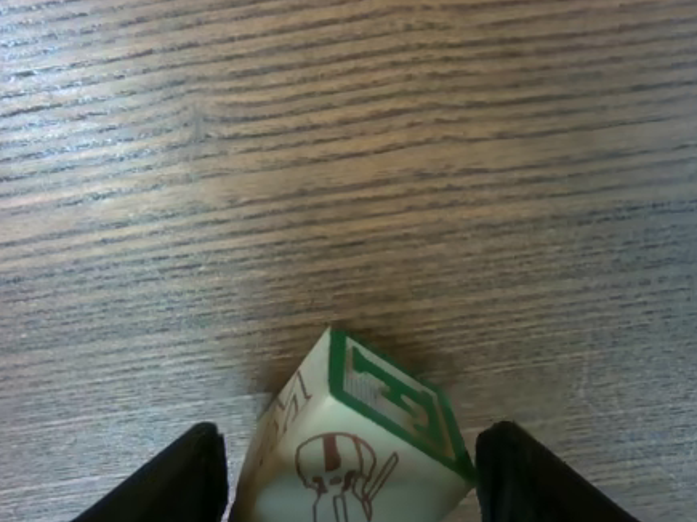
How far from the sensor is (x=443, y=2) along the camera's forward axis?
92 millimetres

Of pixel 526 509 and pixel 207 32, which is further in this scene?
pixel 207 32

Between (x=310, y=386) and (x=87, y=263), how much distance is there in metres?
0.052

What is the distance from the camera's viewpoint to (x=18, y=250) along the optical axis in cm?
10.4

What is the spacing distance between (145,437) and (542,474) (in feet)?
0.276

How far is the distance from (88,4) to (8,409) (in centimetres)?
8.5

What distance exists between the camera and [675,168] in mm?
98

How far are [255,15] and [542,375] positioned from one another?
0.298 feet

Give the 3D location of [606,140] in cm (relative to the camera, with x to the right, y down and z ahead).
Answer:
(4.9, -2.3, 9.7)

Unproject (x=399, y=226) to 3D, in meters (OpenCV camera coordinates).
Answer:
(0.010, -0.007, 0.102)

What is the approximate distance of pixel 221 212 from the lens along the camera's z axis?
102mm

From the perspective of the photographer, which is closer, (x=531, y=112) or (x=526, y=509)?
(x=526, y=509)

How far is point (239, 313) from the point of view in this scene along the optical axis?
10.7cm

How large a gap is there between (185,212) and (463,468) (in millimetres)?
70

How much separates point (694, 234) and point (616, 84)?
34mm

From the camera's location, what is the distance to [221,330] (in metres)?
0.108

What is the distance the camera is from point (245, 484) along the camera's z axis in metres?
0.091

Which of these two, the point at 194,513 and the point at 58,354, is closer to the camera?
the point at 194,513

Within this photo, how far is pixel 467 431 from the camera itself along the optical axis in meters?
0.113

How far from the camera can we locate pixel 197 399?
0.366ft

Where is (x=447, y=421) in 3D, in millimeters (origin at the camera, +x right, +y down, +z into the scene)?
(19, 31, 100)
